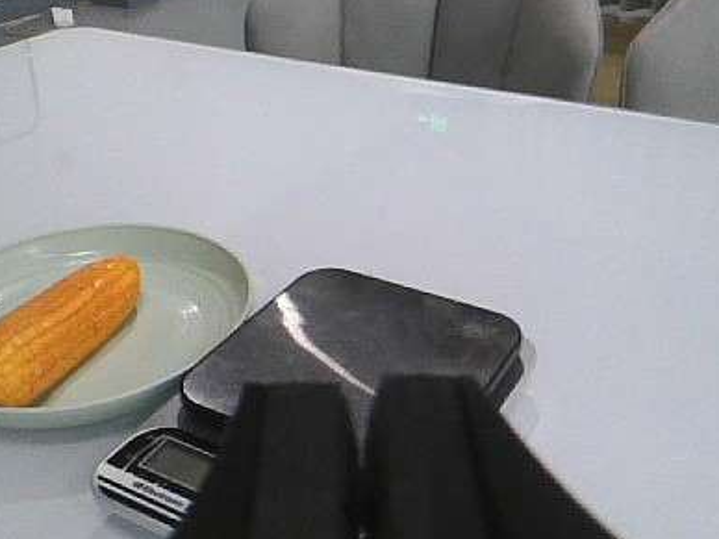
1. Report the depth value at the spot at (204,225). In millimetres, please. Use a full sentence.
Looking through the camera, the spot at (204,225) is about 675 mm away.
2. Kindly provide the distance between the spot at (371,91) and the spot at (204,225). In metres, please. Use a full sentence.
The distance of the spot at (371,91) from the spot at (204,225) is about 0.324 m.
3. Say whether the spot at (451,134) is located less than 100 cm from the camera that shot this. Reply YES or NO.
YES
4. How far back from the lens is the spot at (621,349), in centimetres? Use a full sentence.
From the lens, the spot at (621,349) is about 53.2 cm away.
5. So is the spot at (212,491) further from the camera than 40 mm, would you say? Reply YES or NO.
YES
